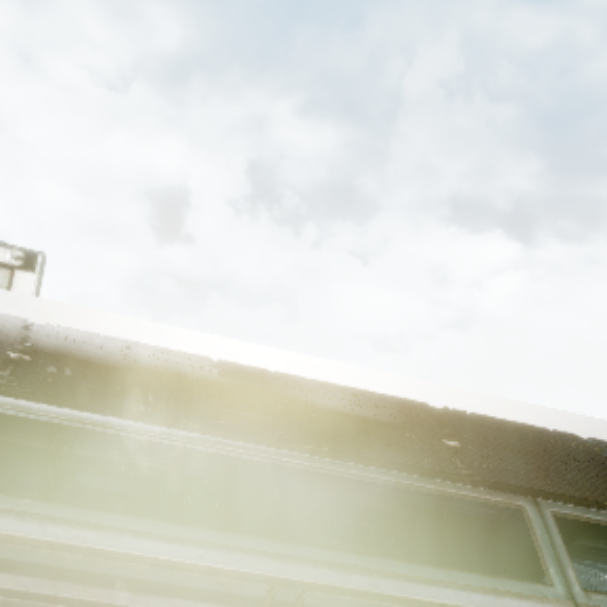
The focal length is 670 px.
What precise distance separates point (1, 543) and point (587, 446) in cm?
535

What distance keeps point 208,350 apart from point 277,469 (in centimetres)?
669

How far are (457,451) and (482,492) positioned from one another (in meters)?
1.31

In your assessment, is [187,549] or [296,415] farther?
[296,415]

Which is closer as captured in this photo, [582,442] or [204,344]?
[204,344]

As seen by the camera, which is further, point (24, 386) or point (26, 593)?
point (24, 386)

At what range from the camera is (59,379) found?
15.8 feet

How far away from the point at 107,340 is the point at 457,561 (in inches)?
348

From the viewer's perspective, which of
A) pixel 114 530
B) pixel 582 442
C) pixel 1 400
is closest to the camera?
pixel 114 530

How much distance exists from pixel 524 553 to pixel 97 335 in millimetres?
7756

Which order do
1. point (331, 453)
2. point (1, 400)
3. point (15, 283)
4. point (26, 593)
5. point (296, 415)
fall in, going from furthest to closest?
point (15, 283) > point (296, 415) > point (331, 453) > point (1, 400) > point (26, 593)

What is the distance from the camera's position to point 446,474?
5.35 meters

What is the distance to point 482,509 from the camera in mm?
12642

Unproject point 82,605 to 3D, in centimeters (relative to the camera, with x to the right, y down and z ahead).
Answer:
(-102, 139, 281)

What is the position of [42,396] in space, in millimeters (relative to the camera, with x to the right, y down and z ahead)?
(-1894, 684, 4638)

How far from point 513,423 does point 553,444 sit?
1.27ft

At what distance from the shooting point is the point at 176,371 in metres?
5.40

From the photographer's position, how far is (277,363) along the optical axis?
6.12 metres

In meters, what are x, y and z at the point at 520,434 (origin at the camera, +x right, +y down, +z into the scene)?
(1.95, 1.24, 6.23)

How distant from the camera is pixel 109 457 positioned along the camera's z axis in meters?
9.38

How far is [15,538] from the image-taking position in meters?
2.98

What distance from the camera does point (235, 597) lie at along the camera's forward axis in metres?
3.11

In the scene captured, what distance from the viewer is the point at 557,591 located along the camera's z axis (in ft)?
12.6
